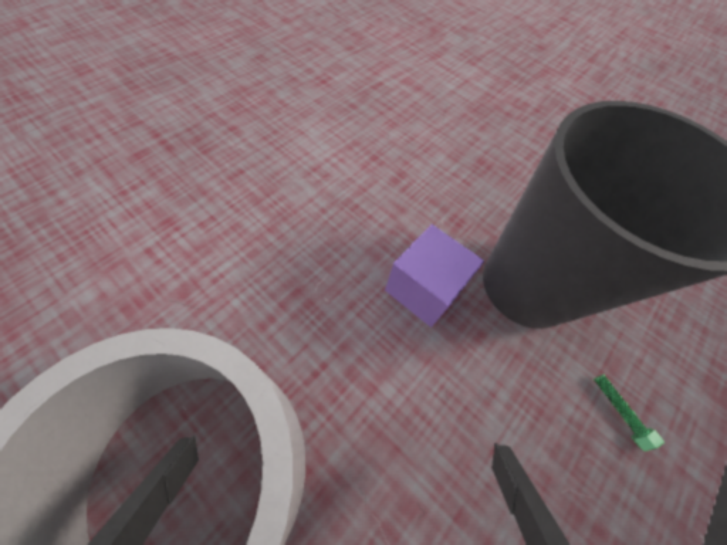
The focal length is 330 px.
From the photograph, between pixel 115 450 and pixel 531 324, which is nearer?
pixel 115 450

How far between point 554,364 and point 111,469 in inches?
8.10

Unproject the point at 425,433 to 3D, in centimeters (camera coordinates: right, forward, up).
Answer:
(2.8, 14.8, -7.3)

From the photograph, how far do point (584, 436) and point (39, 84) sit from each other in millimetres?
403

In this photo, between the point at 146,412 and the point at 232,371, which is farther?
the point at 146,412

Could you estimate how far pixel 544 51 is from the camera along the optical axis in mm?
305

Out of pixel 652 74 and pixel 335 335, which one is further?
pixel 652 74

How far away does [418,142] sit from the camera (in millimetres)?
235

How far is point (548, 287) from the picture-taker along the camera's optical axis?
13.5cm

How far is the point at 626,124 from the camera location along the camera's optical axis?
0.131 metres

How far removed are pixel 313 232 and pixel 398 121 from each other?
0.117 m

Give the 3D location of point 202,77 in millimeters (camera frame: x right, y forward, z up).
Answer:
(-123, 250, 149)

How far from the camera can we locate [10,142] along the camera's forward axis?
0.206m

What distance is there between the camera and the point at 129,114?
22.6cm

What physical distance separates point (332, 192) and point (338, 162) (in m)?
0.026

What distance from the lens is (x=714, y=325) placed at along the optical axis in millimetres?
185

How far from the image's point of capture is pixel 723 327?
185mm
